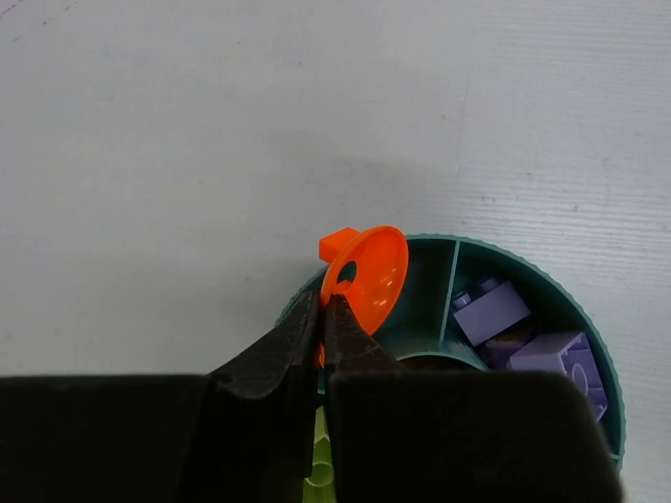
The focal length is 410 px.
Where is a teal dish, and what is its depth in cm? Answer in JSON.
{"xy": [547, 281], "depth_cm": 15.8}
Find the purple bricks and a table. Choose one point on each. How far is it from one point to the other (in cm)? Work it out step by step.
Purple bricks: pixel (493, 312), depth: about 18.7 cm
Table: pixel (211, 126), depth: about 28.8 cm
Gap across the image: about 19.9 cm
Depth gap = 28.8 - 18.7 = 10.1 cm
Distance = sqrt(gap across the image^2 + depth gap^2) = sqrt(19.9^2 + 10.1^2) = 22.3 cm
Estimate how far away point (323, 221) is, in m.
0.273
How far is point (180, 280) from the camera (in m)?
0.288
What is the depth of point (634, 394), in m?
0.241
